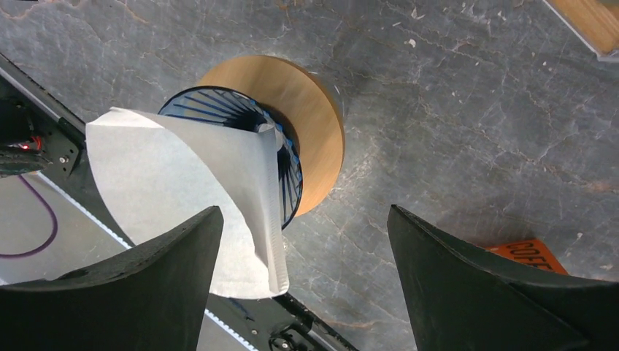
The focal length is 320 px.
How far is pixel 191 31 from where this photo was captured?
356 mm

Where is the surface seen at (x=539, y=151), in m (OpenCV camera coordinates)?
(0.230, -0.025, 0.309)

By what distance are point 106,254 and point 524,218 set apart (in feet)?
2.046

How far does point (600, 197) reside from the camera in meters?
0.310

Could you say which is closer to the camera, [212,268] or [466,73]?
[212,268]

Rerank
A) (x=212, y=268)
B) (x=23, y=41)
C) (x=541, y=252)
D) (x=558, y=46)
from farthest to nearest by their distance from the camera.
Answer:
1. (x=23, y=41)
2. (x=541, y=252)
3. (x=558, y=46)
4. (x=212, y=268)

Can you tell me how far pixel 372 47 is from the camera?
1.028 feet

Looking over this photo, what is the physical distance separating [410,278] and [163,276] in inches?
3.35

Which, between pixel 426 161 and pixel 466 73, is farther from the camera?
pixel 426 161

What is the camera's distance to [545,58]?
0.279m

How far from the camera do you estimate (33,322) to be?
0.166ft

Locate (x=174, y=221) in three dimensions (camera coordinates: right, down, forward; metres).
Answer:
(-0.073, 0.024, 0.171)

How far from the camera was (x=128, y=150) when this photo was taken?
0.510 ft

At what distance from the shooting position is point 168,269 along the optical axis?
92 millimetres

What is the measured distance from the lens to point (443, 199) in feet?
1.158

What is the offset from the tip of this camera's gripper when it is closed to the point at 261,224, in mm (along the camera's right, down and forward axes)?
(-21, 6, 7)

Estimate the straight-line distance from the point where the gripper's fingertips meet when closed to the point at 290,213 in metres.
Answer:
0.029

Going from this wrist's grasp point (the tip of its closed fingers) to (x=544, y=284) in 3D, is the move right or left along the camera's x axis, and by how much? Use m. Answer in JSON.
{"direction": "right", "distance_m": 0.045}

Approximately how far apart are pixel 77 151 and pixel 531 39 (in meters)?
0.576

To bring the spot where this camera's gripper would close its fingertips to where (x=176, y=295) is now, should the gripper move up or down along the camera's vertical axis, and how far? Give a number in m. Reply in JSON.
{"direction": "down", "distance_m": 0.019}

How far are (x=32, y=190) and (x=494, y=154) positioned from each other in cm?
69.2

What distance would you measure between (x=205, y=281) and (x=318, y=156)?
0.382 feet

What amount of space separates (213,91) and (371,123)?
216 millimetres

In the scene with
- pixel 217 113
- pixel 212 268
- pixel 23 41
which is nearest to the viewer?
pixel 212 268

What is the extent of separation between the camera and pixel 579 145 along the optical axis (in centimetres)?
29.8

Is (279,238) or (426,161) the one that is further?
(426,161)

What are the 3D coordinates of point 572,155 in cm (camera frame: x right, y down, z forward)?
(25.7, -2.0, 30.3)
